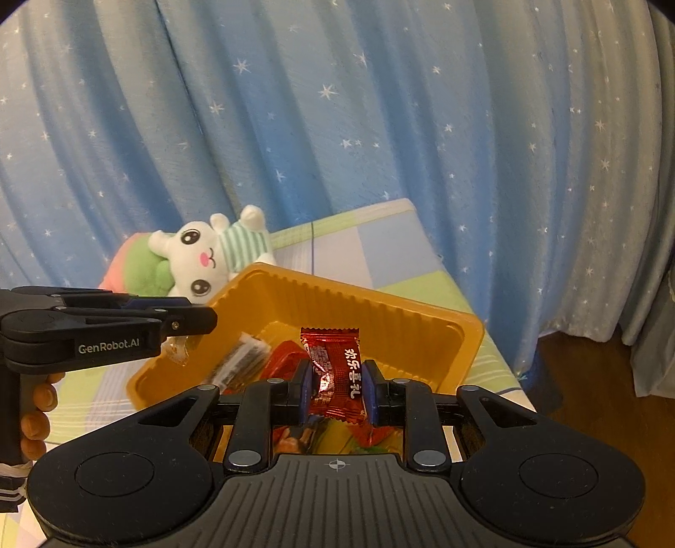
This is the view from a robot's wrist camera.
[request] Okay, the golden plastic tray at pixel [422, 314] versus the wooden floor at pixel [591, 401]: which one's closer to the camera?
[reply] golden plastic tray
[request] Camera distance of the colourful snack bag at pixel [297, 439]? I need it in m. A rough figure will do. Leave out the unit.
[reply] 0.22
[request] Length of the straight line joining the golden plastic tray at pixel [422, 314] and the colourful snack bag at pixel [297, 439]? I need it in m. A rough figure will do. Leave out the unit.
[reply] 0.14
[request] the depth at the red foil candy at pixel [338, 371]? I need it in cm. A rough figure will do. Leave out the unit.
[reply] 14
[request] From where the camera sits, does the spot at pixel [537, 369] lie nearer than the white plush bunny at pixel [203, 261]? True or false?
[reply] false
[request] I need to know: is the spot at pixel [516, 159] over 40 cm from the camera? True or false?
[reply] true
